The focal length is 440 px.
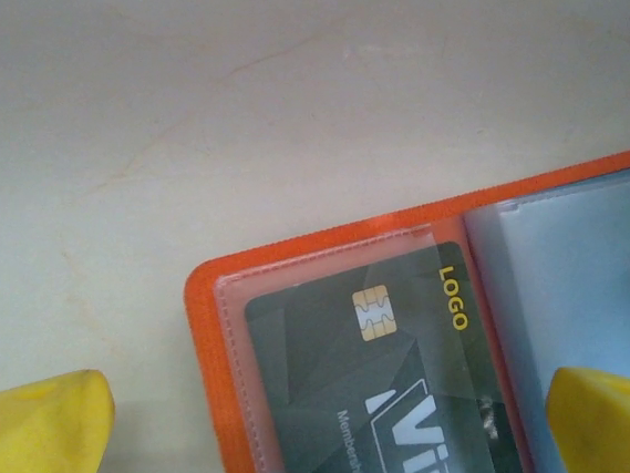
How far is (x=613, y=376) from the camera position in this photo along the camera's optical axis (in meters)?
0.083

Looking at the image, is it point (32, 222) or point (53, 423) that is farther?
point (32, 222)

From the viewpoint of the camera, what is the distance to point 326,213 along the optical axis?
0.383 feet

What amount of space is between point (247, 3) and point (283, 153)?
4.4cm

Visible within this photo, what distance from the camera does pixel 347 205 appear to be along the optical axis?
11.7cm

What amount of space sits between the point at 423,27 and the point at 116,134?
90 millimetres

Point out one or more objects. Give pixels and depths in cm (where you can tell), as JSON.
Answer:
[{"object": "black card", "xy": [386, 397]}, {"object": "orange card holder", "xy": [204, 330]}, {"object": "table", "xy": [298, 86], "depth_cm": 11.9}]

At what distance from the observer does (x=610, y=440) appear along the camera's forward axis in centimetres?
7.4

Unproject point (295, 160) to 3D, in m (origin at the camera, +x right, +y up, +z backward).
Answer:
(-0.005, 0.021, -0.117)

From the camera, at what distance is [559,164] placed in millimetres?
119

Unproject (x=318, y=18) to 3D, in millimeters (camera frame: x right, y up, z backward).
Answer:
(1, 61, -120)

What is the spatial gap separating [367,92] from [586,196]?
60 mm

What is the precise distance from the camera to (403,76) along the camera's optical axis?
11.9cm

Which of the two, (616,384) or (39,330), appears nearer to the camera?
(616,384)

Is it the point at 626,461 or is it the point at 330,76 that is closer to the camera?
the point at 626,461

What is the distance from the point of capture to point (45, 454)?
76mm

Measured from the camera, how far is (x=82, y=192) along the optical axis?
0.116 meters

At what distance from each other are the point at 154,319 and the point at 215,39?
0.077m
